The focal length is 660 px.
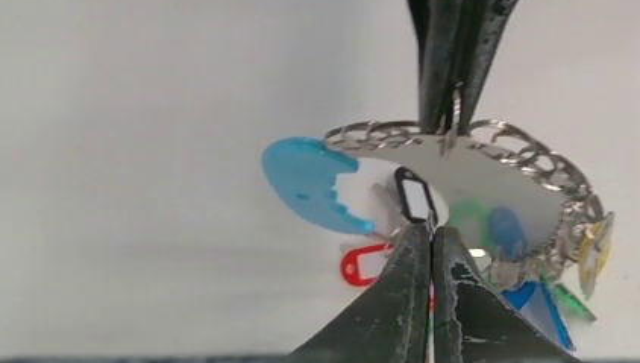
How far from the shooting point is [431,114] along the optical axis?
18.7 cm

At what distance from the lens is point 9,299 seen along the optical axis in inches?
18.17

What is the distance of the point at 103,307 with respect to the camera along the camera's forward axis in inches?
17.19

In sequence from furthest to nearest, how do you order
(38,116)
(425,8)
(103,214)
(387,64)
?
(38,116) > (103,214) > (387,64) > (425,8)

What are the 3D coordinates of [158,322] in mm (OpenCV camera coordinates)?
(-94, 85, 420)

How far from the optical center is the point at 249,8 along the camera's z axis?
0.487 m

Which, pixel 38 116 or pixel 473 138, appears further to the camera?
pixel 38 116

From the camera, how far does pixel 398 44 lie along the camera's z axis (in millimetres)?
435

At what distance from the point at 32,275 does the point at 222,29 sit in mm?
205

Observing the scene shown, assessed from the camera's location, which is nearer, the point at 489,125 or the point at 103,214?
the point at 489,125

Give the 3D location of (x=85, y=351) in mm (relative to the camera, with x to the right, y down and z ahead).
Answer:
(-139, 103, 430)

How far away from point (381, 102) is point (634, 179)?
0.165 m

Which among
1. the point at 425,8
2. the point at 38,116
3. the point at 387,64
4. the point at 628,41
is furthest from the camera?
the point at 38,116

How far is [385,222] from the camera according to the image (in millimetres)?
388

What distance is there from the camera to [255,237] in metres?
0.419

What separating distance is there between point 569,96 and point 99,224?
12.36 inches

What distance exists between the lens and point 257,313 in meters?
0.401

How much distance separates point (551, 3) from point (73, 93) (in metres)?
0.345

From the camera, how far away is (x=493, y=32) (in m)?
0.167

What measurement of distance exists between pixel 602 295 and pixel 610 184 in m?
0.065

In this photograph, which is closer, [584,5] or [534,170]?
[534,170]

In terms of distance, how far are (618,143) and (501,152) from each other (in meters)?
0.205

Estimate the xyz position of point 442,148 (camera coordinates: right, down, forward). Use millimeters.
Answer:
(37, -10, 196)
